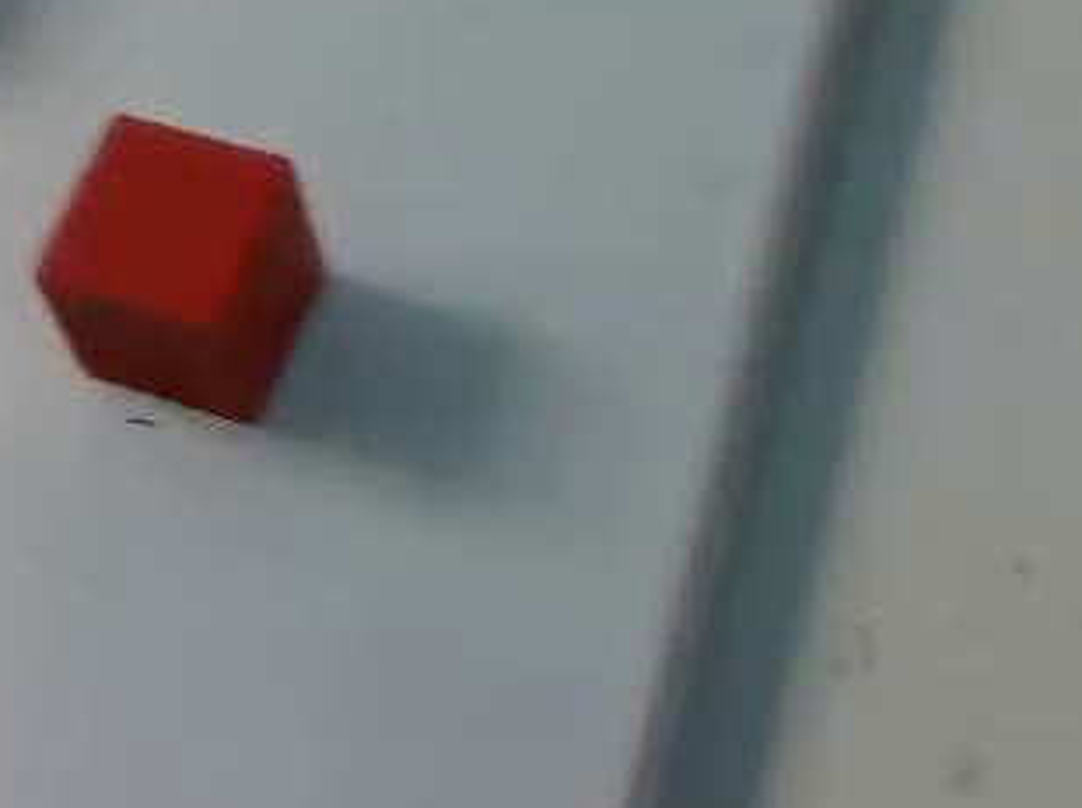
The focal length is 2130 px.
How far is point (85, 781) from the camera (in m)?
0.50
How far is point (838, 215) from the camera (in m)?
0.55
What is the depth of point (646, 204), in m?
0.55
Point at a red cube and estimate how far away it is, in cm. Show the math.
Location: (176, 274)
Edges: (57, 227), (311, 304)
Size in pixels = sqrt((311 - 57)**2 + (304 - 227)**2) = 265 px
Physical size ~ 6.8 cm
Depth = focal length * physical size / size in pixels = 2130 * 6.8 / 265 = 54.7 cm
